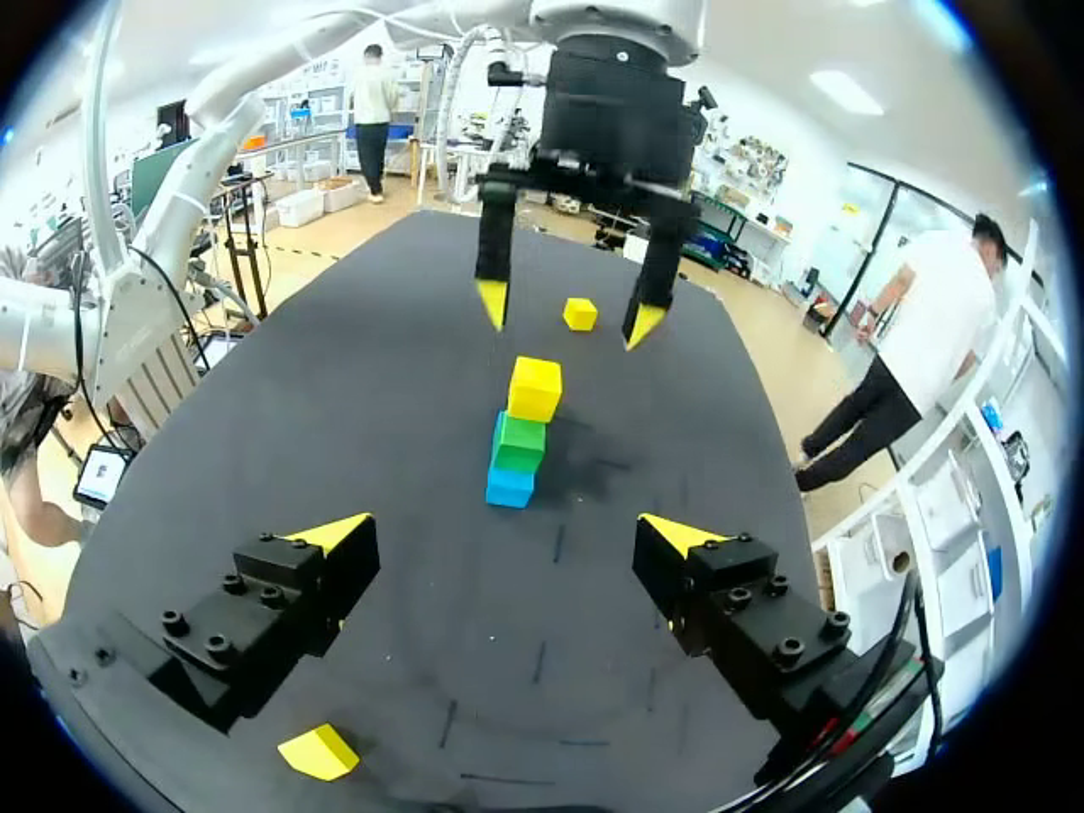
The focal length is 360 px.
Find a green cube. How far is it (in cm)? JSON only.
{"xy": [517, 439], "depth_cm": 23.3}
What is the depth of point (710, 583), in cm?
6.1
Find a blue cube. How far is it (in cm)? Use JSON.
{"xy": [510, 490], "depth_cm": 24.4}
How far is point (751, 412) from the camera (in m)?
0.399
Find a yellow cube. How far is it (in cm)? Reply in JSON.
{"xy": [536, 380], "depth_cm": 23.0}
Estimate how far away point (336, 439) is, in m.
0.269
